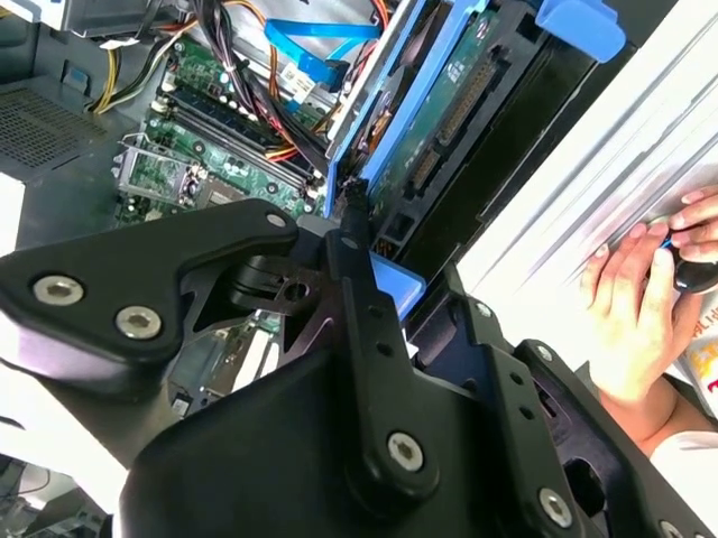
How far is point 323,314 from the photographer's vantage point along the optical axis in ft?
0.320

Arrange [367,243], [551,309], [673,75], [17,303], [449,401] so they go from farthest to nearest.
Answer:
[551,309]
[673,75]
[367,243]
[449,401]
[17,303]

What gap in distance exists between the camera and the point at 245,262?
0.101 meters

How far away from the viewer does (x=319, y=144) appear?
33.1cm

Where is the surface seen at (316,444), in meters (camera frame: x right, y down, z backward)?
(-0.006, 0.026, -0.066)

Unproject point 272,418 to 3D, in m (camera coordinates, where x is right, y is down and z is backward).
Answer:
(-0.013, 0.023, -0.066)

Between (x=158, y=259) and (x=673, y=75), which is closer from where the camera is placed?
(x=158, y=259)

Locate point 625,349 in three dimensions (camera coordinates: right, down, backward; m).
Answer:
(0.273, 0.084, -0.448)

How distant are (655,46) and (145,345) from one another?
0.434 metres

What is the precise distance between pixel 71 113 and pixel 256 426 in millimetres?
406

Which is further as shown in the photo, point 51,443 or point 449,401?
point 449,401

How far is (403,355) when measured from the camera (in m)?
0.083

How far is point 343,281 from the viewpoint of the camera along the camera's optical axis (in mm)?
96

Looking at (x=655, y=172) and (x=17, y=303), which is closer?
(x=17, y=303)

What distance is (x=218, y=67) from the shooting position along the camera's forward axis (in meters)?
0.370

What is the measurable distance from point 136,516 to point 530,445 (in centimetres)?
6.1

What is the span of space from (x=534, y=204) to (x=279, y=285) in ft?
1.229

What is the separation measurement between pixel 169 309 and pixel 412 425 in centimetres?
4.2

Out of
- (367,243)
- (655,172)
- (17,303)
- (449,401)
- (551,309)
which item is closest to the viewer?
(17,303)

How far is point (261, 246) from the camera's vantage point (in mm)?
100

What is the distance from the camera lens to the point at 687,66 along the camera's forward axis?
1.169 feet

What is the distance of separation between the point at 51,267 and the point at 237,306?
0.144 ft

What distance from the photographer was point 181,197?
0.432 meters
